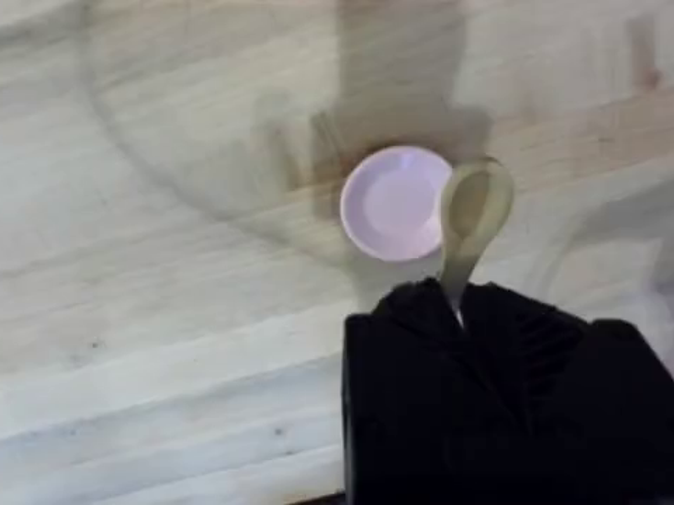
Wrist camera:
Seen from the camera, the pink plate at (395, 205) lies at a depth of 13.3 in.
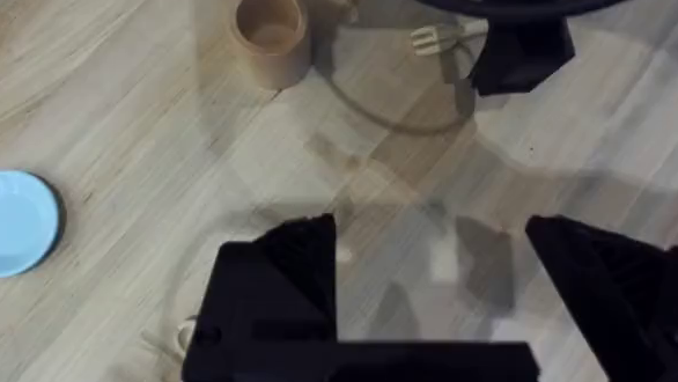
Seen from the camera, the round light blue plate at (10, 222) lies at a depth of 12.4 in.
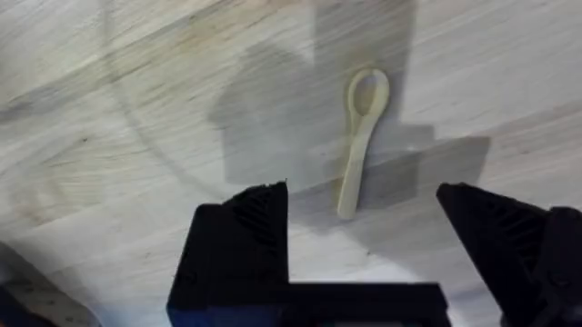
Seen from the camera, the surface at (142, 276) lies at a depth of 11.7 in.
